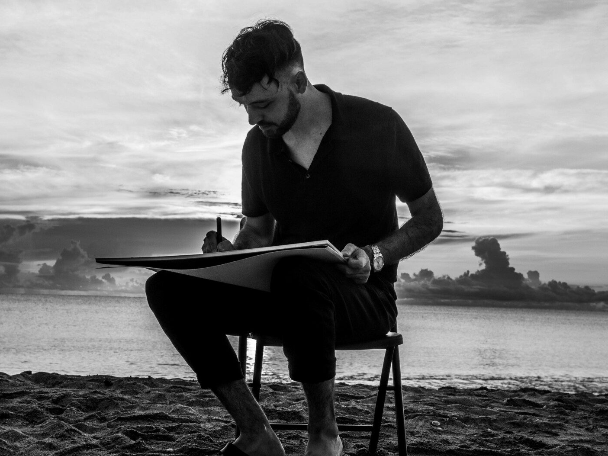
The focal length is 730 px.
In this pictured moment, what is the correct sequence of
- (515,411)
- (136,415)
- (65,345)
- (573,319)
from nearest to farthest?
(136,415) < (515,411) < (65,345) < (573,319)

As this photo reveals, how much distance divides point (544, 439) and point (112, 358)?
31.6ft

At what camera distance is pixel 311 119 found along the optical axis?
3175 millimetres

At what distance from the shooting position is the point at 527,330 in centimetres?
3464

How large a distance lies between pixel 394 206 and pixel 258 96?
0.79 meters

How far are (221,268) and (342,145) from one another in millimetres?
883

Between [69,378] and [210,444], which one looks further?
[69,378]

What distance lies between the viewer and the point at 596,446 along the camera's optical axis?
414 cm

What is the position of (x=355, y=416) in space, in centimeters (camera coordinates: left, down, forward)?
(-33, 125, 489)

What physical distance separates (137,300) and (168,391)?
75.1 meters

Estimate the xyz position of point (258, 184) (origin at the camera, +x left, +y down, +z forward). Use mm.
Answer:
(212, -198, 3348)

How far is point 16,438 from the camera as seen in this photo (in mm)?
3677

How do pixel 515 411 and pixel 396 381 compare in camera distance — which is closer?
pixel 396 381

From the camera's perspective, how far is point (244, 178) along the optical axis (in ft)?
11.4

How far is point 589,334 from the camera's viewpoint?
33522 mm

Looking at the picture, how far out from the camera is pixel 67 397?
4.94 metres

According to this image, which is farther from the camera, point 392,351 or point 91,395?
point 91,395

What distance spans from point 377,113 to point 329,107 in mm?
210

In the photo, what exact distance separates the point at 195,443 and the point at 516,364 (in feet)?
39.0

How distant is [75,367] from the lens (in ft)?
35.7

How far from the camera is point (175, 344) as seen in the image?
2894 millimetres

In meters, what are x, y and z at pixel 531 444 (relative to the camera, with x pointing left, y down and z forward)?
(-1.22, 1.17, 4.05)

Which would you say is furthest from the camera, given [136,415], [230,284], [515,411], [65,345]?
[65,345]
